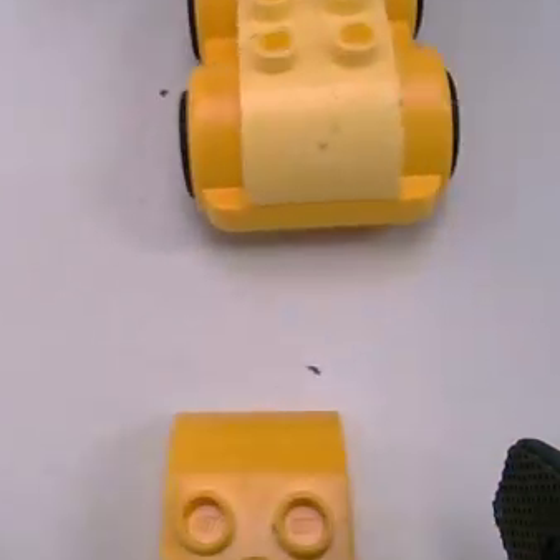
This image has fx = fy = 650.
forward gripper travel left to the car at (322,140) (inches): 2
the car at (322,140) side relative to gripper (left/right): right
